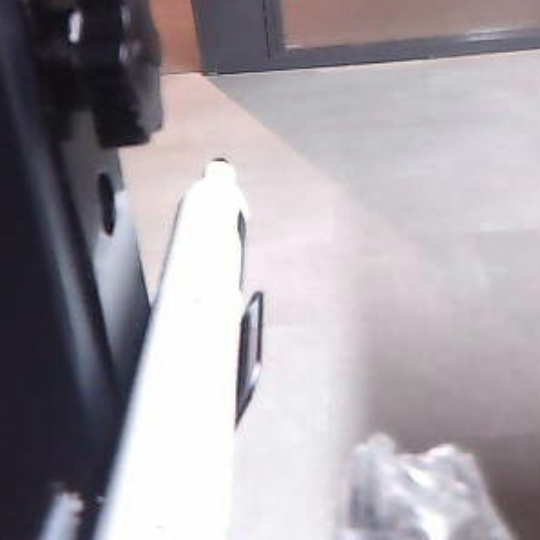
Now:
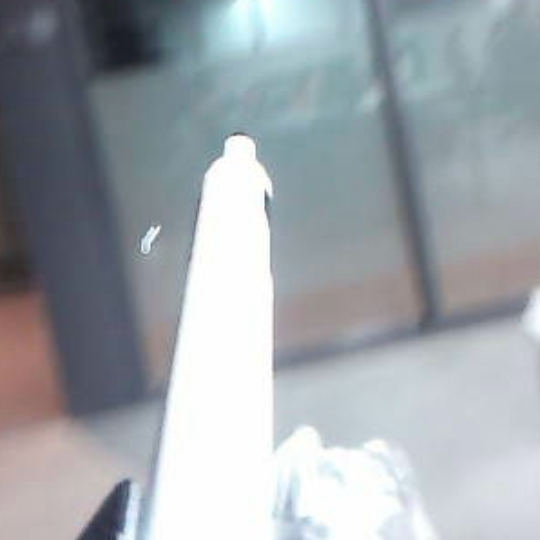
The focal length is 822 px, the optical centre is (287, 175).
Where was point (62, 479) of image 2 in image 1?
[186, 119]
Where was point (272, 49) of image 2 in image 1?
out of view
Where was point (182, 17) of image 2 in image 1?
out of view
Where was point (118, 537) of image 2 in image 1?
on the gripper
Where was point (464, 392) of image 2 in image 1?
out of view
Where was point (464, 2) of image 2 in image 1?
out of view
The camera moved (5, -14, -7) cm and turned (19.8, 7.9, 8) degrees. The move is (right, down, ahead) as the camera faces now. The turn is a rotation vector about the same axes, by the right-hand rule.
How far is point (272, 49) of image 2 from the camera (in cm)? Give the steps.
In image 1: out of view, so can't triangulate
Depth by eye: about 270.4 cm
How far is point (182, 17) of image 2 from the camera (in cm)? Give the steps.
In image 1: out of view, so can't triangulate
Depth by eye: about 275.0 cm
